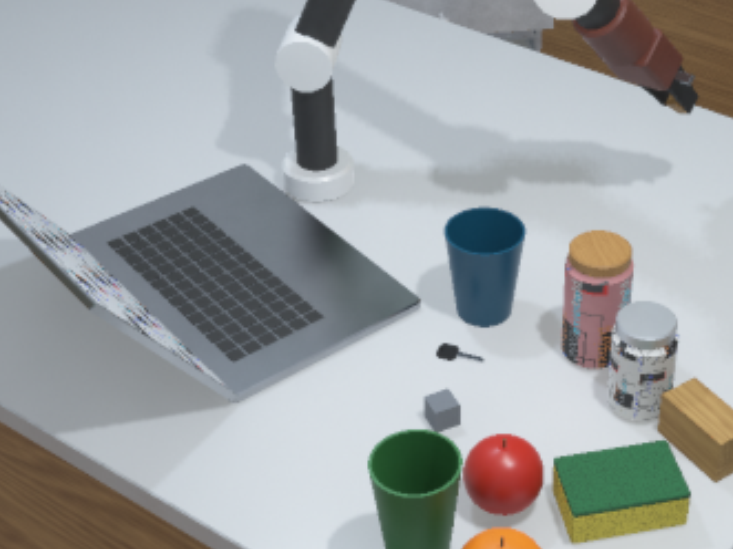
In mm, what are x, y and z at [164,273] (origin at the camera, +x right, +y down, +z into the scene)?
(-218, -2, 1549)

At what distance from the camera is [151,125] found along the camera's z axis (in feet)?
5.974

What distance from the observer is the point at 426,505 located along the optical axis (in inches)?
44.98

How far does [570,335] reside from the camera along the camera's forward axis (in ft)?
4.573

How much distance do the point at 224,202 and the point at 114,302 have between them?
34.8cm

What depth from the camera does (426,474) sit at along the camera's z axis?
47.87 inches

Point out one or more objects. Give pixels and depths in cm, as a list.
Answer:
- cup [415,516]: 115.1 cm
- jar [594,295]: 134.4 cm
- laptop [213,277]: 154.1 cm

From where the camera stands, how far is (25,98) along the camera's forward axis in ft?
6.186

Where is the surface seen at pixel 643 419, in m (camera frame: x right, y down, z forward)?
(0.269, 0.142, 1.336)

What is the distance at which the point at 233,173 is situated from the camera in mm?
1702

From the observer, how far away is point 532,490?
1.228 meters

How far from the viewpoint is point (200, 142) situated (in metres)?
1.783
